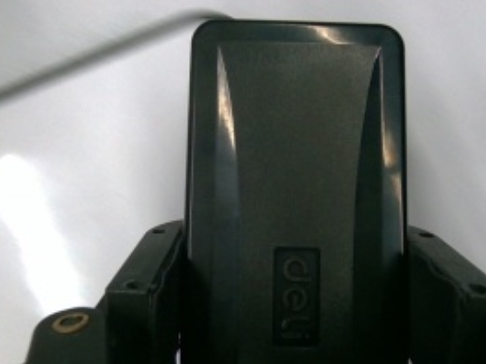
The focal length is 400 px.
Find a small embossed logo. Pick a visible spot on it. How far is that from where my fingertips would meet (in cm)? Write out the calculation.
Where the fingertips would meet: at (277, 243), depth ≈ 11.2 cm
Small embossed logo: at (297, 261), depth ≈ 7.5 cm
Ahead = object depth - fingertip depth = 7.5 - 11.2 = -3.7 cm
Right of the fingertips ≈ 0.1 cm
Down from the fingertips ≈ 0.1 cm
Straight-line distance = √(ahead² + right² + down²) = √((-3.7)² + 0.1² + 0.1²) = 3.7 cm
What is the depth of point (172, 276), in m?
0.072
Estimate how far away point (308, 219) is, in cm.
7.6
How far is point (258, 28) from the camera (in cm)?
7.9
